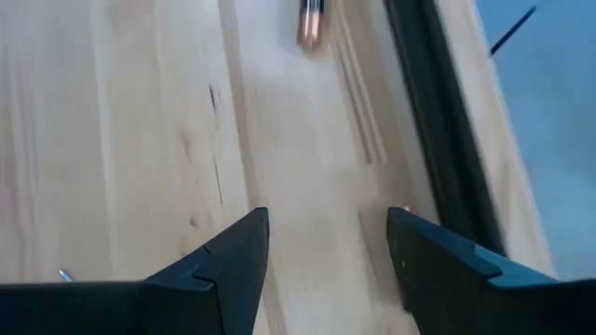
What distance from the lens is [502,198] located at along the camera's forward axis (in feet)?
0.455

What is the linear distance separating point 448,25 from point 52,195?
0.816 feet

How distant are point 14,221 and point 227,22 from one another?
0.596ft

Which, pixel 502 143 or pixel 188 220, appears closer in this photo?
pixel 502 143

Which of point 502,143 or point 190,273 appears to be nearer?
point 190,273

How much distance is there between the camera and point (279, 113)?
0.170m

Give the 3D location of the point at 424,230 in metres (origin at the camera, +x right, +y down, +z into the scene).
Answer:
(0.033, 0.017, 0.083)

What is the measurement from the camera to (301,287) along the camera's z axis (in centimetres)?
15.6

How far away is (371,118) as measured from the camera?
6.36 inches

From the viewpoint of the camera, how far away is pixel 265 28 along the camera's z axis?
178 mm

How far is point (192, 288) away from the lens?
0.053 m

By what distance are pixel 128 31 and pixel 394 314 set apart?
22.9 cm

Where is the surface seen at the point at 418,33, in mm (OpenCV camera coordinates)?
(59, -69, 155)

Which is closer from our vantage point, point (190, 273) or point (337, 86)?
point (190, 273)

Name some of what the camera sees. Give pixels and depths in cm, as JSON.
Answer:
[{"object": "battery", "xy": [310, 22], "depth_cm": 16.5}]

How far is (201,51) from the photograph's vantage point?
183 mm

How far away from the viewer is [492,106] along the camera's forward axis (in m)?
0.147

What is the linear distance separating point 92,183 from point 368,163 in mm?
165
